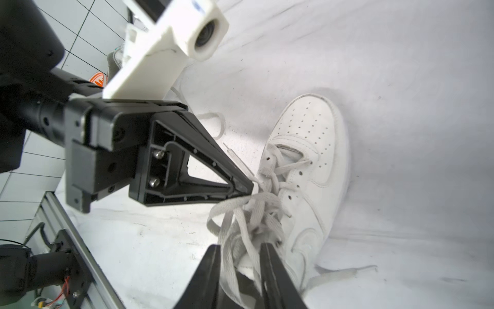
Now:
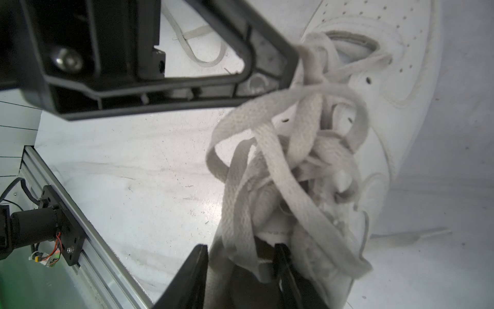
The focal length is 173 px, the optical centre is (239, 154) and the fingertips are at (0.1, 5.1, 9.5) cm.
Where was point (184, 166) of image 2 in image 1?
[189, 215]
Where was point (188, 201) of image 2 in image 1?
[191, 246]
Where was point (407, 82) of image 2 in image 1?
[324, 172]
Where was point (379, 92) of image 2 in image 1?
[307, 179]
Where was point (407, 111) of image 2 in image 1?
[328, 188]
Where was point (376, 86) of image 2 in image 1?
[305, 176]
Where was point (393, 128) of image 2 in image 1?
[319, 199]
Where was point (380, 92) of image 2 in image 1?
[309, 179]
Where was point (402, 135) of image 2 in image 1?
[324, 204]
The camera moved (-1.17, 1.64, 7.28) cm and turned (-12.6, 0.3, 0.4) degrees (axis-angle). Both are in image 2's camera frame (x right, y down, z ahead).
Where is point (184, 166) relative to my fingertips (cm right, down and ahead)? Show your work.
Same point in image 1: (189, 215)
Lens distortion: small
With the camera's turn undone = (189, 215) rotated by (12.6, -0.3, -0.4) degrees = (191, 175)
Parallax in y = 175 − 166 = 9 px, too small to triangulate
Estimated depth ≈ 23.6 cm
Right of the camera = (x − centre x) × depth / focal length = (184 − 239) × 23.6 / 173 = -7.5 cm
Down from the camera = (y − centre y) × depth / focal length = (166 − 154) × 23.6 / 173 = 1.6 cm
Offset = (right, down, depth) − fingertips = (-7.5, 1.6, 23.6) − (0.1, 5.1, 9.5) = (-7.6, -3.5, 14.1) cm
Between the fingers? no
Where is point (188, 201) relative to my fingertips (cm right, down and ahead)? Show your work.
Same point in image 1: (191, 246)
Lens distortion: small
With the camera's turn undone = (191, 246) rotated by (12.6, -0.3, -0.4) degrees = (195, 202)
Parallax in x = 195 − 188 = 7 px, too small to triangulate
Estimated depth ≈ 22.8 cm
Right of the camera ≈ -6.7 cm
Down from the camera ≈ 5.7 cm
Offset = (right, down, depth) − fingertips = (-6.7, 5.7, 22.8) − (0.1, 5.1, 9.5) = (-6.8, 0.6, 13.3) cm
Between the fingers? no
